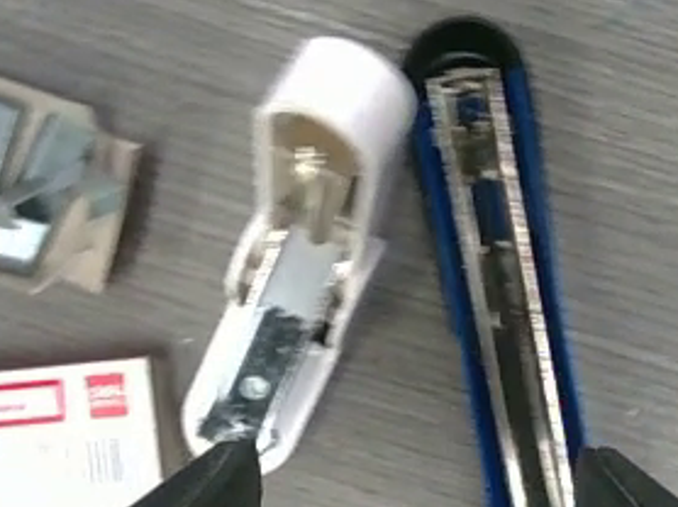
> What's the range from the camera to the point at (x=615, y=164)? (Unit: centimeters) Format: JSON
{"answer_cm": 21.8}
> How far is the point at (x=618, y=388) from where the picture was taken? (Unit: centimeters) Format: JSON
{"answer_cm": 21.9}
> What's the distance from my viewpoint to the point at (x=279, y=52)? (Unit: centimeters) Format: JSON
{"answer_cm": 22.8}
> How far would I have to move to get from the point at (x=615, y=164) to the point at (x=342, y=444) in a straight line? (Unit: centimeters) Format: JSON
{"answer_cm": 9.2}
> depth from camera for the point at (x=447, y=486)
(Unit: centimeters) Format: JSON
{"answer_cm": 22.5}
